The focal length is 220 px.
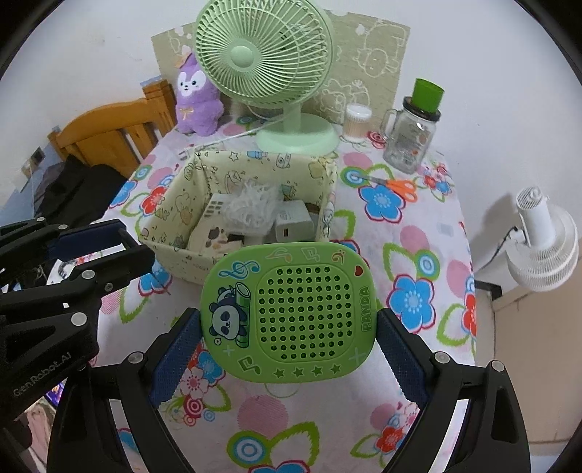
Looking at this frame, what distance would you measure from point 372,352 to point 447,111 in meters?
0.524

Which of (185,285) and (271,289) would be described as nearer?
(271,289)

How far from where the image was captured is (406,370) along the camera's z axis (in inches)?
2.84

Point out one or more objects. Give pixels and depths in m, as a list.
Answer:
- box (233, 166): 0.278 m
- green speaker (287, 313): 0.107 m
- tablecloth (411, 226): 0.321 m

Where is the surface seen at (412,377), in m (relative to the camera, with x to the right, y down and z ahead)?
(0.047, 0.049, 0.066)

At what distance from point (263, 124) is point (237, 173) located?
27.0 centimetres

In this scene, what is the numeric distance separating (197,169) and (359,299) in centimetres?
27.6

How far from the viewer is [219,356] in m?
0.102

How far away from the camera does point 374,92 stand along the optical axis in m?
0.379

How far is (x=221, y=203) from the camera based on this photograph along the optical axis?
312 mm

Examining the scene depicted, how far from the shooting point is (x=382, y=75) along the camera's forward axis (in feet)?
1.101

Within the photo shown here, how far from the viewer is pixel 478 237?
638mm

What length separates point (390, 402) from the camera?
0.202 metres

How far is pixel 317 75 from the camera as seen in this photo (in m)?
0.228

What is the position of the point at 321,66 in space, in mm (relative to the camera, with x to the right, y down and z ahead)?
(41, -232, 212)

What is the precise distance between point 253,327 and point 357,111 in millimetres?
436

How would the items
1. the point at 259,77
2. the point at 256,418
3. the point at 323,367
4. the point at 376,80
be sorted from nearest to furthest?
the point at 323,367 → the point at 256,418 → the point at 259,77 → the point at 376,80

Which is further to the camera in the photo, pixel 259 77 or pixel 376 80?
pixel 376 80
